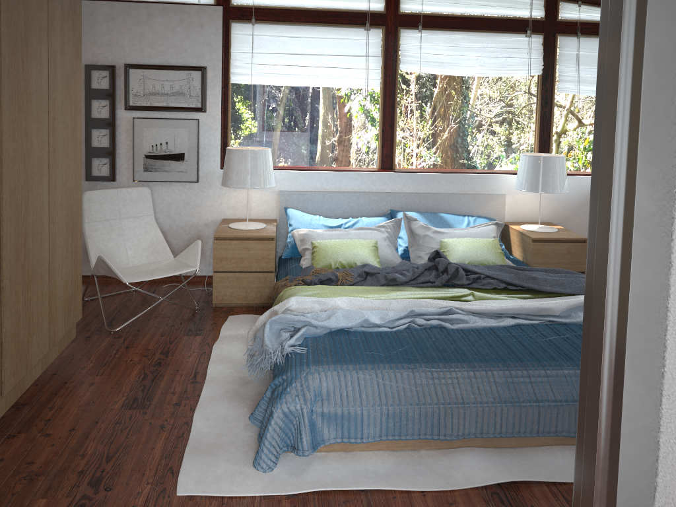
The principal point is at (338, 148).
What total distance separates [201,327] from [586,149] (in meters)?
3.50

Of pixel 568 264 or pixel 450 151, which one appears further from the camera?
pixel 450 151

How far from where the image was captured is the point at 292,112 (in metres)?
4.75

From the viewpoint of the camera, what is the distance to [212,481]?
213cm

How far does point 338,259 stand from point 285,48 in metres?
1.81

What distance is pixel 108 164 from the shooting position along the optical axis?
4477mm

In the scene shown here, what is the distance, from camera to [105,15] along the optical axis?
443cm

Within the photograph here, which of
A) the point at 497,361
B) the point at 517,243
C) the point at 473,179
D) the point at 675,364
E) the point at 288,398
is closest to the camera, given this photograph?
the point at 675,364

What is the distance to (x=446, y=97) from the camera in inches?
191

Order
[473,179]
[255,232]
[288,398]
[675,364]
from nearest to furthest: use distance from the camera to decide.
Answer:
[675,364] < [288,398] < [255,232] < [473,179]

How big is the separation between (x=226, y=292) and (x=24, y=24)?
7.50ft

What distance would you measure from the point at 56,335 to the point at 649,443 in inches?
111

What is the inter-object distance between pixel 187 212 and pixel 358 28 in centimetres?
204

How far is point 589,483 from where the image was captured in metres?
0.71

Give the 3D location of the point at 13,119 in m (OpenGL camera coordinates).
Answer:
(-1.30, 0.12, -2.31)

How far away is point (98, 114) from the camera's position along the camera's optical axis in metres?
4.44

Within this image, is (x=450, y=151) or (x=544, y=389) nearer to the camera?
(x=544, y=389)

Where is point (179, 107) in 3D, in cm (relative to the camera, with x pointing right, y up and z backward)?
(-124, 33, -449)

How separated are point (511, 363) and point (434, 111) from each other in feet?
8.62

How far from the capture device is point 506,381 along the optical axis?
2.46m

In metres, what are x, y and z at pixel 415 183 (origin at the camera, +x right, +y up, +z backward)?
(0.64, -0.29, -4.74)

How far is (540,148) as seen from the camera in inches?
195

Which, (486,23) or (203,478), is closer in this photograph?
(203,478)
